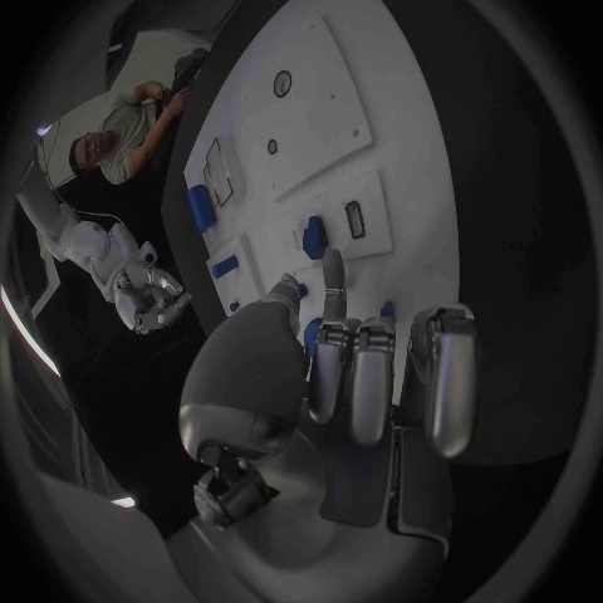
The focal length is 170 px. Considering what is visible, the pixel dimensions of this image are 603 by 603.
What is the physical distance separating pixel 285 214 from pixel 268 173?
0.040 m

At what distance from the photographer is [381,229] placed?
11.8 centimetres

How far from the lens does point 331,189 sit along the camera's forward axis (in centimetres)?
13.6

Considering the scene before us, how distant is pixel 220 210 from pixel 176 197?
0.243m

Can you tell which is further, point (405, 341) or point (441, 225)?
point (405, 341)

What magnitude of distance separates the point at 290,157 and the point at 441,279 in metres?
0.155

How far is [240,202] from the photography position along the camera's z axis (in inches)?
8.11

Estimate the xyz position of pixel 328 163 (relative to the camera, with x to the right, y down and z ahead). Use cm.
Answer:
(2.0, -9.0, 12.0)

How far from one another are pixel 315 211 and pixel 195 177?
265 mm

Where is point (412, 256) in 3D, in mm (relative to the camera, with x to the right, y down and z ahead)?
(87, -29, 118)

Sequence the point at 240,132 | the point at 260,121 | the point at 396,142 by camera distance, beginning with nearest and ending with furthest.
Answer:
the point at 396,142 → the point at 260,121 → the point at 240,132

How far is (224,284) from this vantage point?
29.1cm

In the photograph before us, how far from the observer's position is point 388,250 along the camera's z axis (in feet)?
0.395

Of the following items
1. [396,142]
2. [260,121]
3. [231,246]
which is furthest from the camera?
[231,246]

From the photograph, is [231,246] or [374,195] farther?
[231,246]

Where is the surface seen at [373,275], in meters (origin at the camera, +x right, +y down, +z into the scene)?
(0.063, -0.019, 0.145)

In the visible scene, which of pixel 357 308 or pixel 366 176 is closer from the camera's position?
pixel 366 176

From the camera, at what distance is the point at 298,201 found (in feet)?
0.521

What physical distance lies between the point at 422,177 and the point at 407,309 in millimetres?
89

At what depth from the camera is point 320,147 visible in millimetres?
117

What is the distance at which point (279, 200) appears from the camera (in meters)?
0.170

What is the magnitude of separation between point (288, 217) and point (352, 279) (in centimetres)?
8.0

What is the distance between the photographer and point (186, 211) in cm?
32.5
